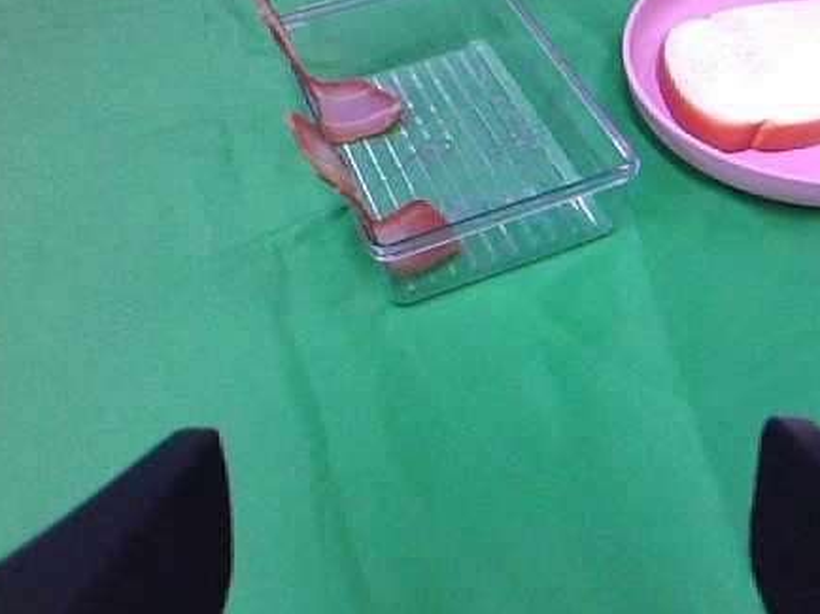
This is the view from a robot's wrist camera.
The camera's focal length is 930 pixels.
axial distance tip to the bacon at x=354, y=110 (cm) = 42
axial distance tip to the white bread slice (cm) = 40
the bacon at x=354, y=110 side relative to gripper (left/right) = left
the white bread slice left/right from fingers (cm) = 17 right
